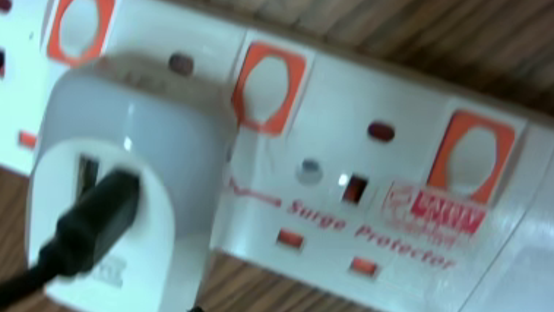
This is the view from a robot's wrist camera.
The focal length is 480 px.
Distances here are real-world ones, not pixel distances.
The point at (443,302) and the point at (108,208): distance? -> 98 millimeters.
Verify: the point at (111,205) has smaller depth from the camera than the point at (443,302). Answer yes or no. -> Yes.
what depth is the point at (486,158) at -> 123 millimeters.
